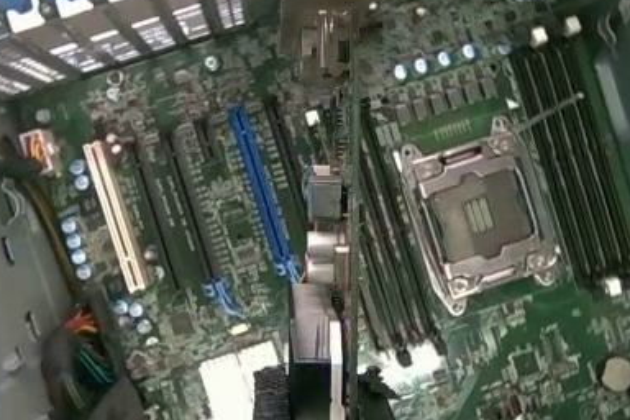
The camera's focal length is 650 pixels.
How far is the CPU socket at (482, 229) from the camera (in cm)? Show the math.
Physical size ≈ 8.3 cm
Edges: (457, 147), (500, 285)
Apparent size = √((500 - 457)² + (285 - 147)²) = 145 px
Depth = focal length × physical size / apparent size = 650 × 8.3 / 145 = 37.2 cm
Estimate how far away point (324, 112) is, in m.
0.366
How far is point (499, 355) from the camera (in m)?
0.376
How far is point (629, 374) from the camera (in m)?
0.373
